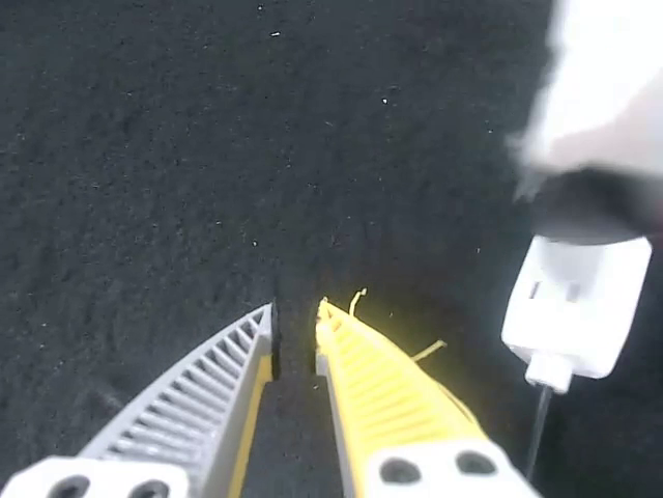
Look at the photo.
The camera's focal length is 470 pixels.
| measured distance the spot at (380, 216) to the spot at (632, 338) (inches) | 4 |
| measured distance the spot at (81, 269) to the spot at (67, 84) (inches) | 4 |
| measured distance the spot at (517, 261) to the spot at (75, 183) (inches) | 7 |
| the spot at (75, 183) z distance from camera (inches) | 8 |
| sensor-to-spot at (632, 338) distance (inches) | 6 |
